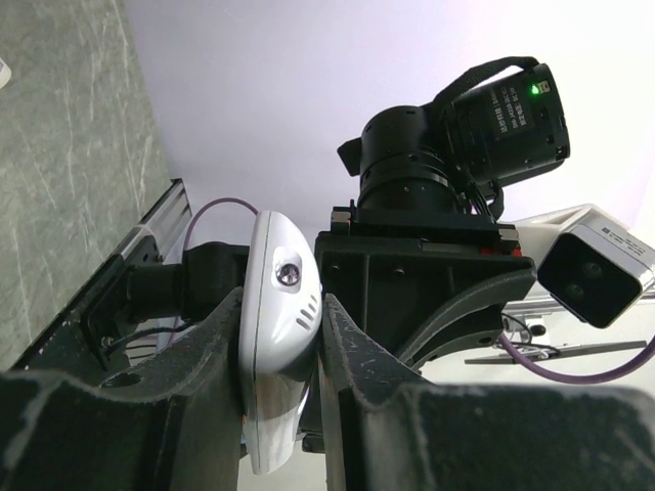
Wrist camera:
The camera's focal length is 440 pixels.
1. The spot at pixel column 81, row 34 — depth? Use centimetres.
about 46.8 cm
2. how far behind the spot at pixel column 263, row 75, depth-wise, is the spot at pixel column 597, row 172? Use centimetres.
about 15.4 cm
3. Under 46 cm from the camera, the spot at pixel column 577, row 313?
yep
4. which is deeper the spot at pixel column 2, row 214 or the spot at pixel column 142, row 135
the spot at pixel column 142, row 135
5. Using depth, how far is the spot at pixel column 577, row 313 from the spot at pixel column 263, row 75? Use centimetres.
about 56.8 cm
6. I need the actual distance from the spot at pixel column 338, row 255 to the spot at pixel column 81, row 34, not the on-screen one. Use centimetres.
about 45.0 cm
